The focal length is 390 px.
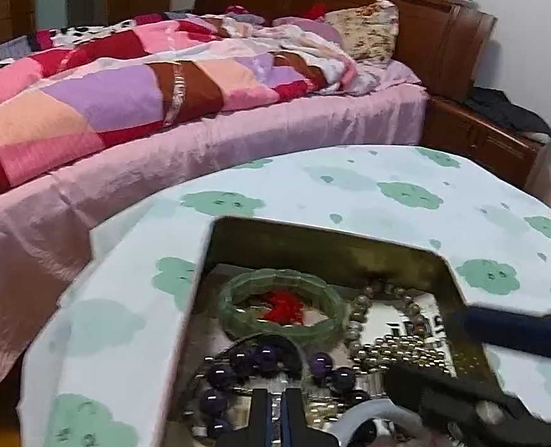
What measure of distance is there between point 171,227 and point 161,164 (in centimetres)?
54.2

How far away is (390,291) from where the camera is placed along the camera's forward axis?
0.778ft

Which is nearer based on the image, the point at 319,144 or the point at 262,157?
the point at 262,157

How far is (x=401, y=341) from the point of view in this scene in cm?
20.8

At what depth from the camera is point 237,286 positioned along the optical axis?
213mm

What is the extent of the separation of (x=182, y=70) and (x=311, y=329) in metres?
0.872

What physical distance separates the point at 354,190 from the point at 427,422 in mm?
269

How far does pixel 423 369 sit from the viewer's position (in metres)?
0.122

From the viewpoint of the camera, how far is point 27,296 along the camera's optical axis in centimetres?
61.6

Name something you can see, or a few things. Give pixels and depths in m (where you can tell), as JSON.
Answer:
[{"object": "green jade bangle", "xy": [281, 303]}, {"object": "patchwork quilt", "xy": [117, 102], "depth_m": 0.738}, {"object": "metal tin", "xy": [333, 239], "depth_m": 0.227}]

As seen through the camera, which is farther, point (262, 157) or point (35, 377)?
point (262, 157)

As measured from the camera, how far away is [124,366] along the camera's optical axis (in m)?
0.173

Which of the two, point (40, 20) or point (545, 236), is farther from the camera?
point (40, 20)

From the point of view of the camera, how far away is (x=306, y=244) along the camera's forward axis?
23.0 centimetres

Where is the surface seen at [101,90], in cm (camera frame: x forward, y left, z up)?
(73.0, 36.2, 30.0)

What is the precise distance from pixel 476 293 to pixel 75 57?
1.043 meters

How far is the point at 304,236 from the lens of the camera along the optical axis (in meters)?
0.227

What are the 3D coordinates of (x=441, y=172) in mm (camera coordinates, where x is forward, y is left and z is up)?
(424, -194, 67)
